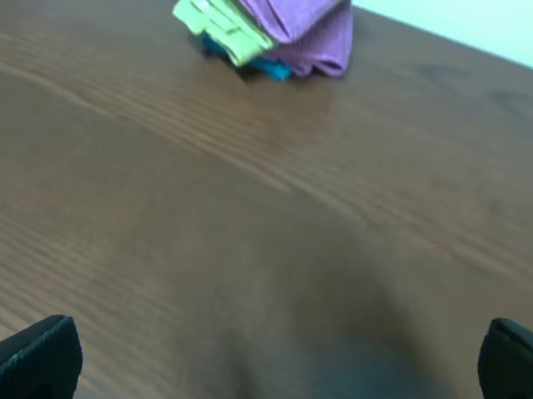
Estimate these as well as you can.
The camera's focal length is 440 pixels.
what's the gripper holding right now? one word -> nothing
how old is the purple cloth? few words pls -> can't tell from the photo
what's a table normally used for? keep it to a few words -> putting things on
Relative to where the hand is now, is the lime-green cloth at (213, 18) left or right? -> Left
